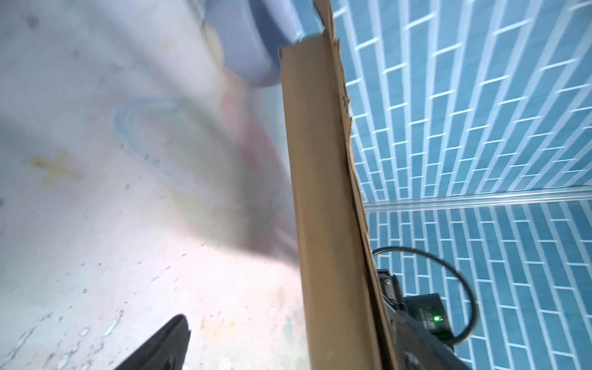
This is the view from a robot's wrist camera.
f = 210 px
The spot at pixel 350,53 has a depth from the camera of 15.8 inches.
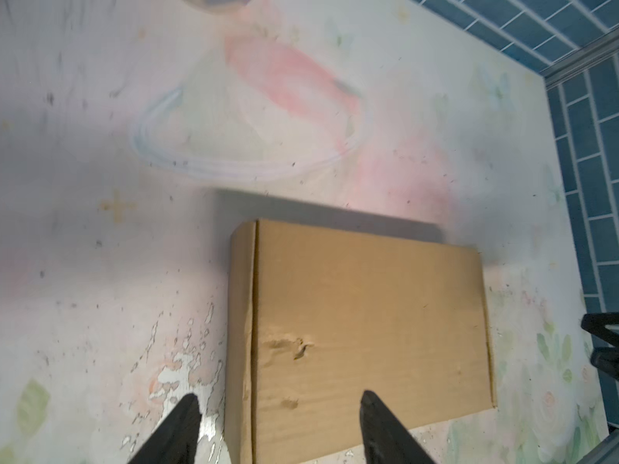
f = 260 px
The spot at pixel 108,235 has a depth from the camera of 7.1 inches.
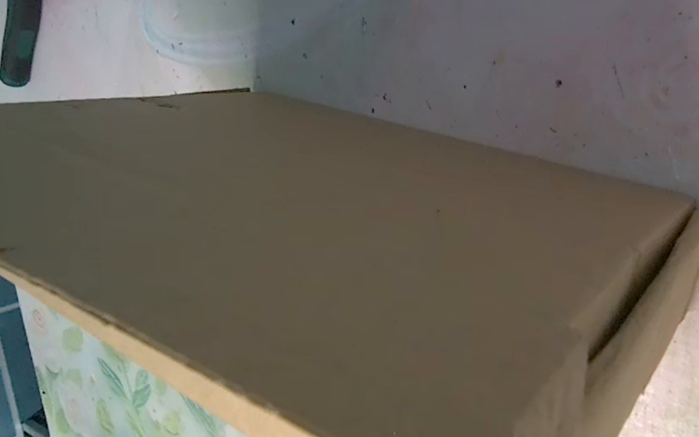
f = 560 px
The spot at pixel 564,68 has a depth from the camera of 9.8 inches.
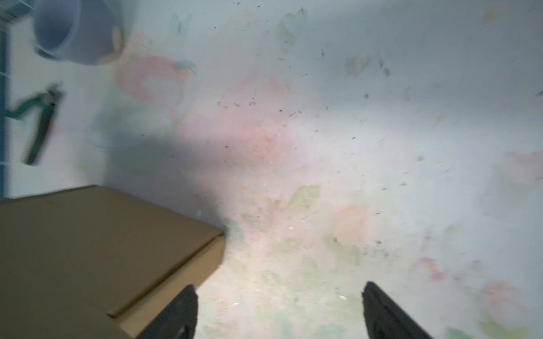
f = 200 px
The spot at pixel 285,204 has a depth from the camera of 10.7 inches.
